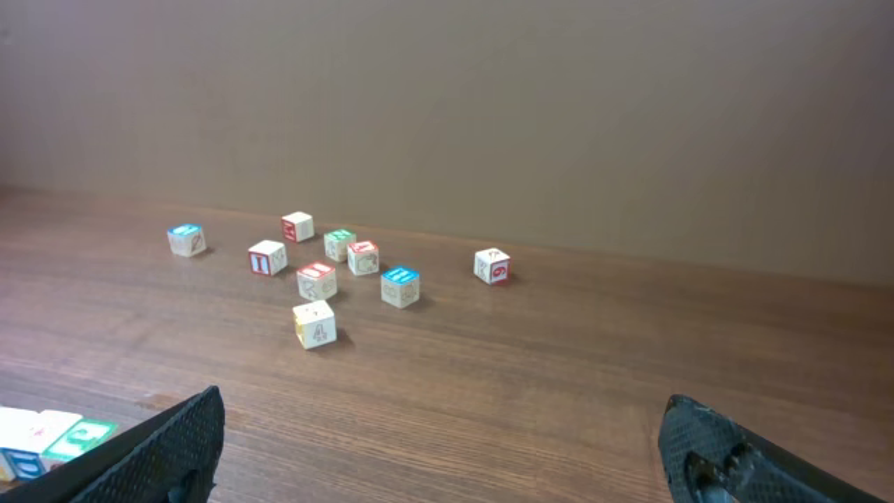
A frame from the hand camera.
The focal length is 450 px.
After swapping the cat cube at (268, 260) with the cream cube at (492, 260), is the cat cube at (268, 260) on the right or left side of the cream cube at (492, 260), as seen by the camera?
a: right b: left
a
To tow the blue-faced cube at (185, 235) closer to the centre of the photo, which side of it should the rope be tied to, right or left?
a: left b: right
b
Sweeping a vertical line from the image's left edge toward its right, would it reach the cream cube at (492, 260) before the blue-faced cube at (185, 235)?
a: yes b: no
b
If you push the cat cube at (268, 260) toward the centre of the photo, on which side of it are you, right or left?
a: right b: left
b
